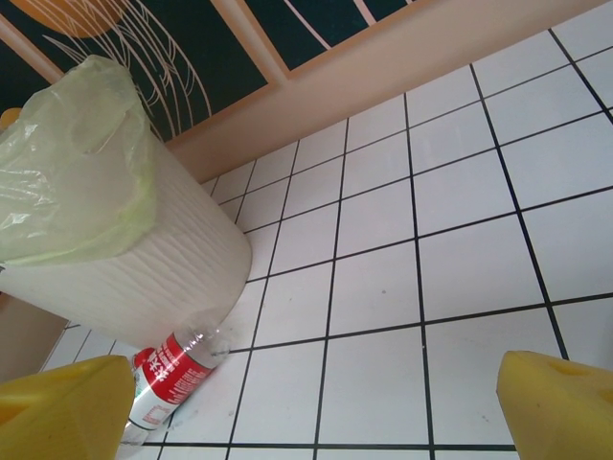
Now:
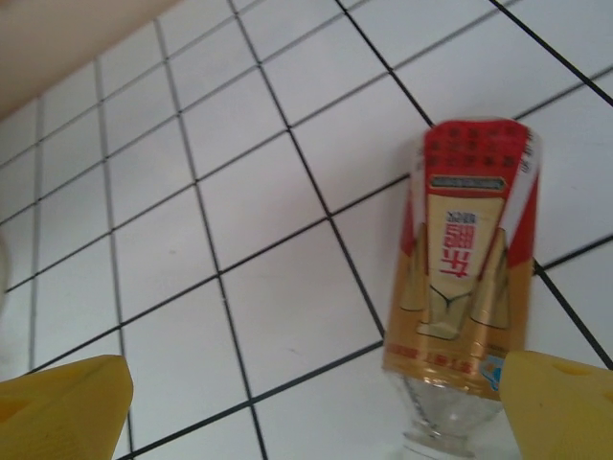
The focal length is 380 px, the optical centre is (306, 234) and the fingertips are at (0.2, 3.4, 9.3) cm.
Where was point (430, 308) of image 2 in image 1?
out of view
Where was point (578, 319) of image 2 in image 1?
out of view
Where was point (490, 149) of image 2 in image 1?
out of view
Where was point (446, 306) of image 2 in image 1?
out of view
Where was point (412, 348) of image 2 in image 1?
out of view
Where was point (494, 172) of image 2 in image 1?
out of view
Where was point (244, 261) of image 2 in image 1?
[450, 320]
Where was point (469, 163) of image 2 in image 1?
out of view
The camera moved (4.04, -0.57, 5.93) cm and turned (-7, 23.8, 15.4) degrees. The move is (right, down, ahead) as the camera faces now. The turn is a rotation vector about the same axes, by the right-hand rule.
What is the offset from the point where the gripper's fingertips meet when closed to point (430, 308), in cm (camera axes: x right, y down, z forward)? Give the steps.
Match in image 1: out of view, so can't triangulate
Depth by eye ~ 17.4 cm
Right of the camera = (x - centre x) * depth / focal length = (430 - 306) * 17.4 / 380 = 5.7 cm
Down from the camera = (y - centre y) * depth / focal length = (308 - 234) * 17.4 / 380 = 3.4 cm
From the fingertips = (right, down, depth) - fingertips = (5.7, 3.4, 17.4) - (0.2, 3.4, 9.3) = (5.5, 0.0, 8.1) cm
Would closing now pinch that exact spot? no
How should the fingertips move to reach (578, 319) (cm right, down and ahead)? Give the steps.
Match in image 1: out of view, so can't triangulate
Depth by eye ~ 20.5 cm
Right of the camera ~ 14.9 cm
Down from the camera ~ 4.7 cm
From the fingertips = (right, down, depth) - fingertips = (14.9, 4.7, 20.5) - (0.2, 3.4, 9.3) = (14.7, 1.3, 11.2) cm
Would closing now pinch that exact spot? no
